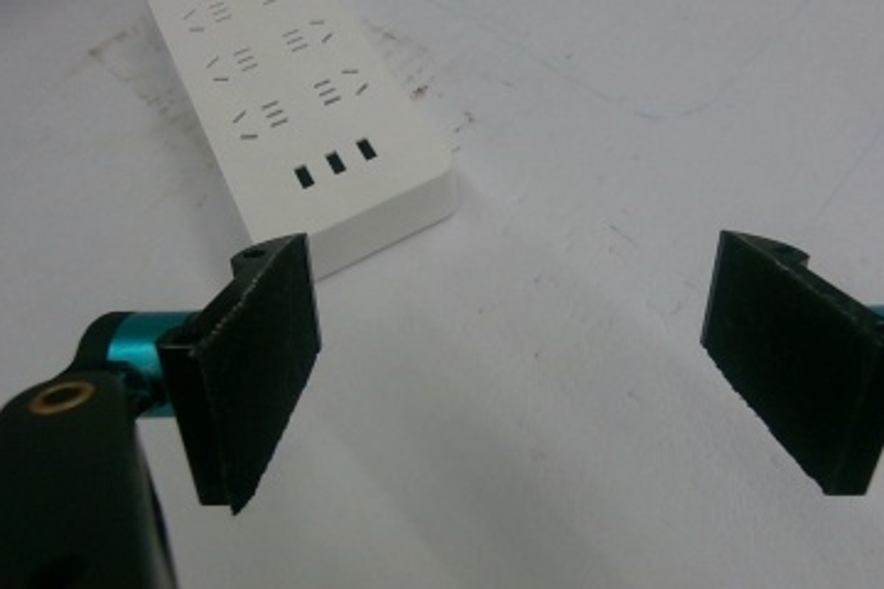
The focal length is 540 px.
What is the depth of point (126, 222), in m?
0.246
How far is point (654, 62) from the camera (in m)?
0.283
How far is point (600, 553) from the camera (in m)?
0.175
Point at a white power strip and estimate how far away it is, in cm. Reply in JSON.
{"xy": [332, 158], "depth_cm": 22.1}
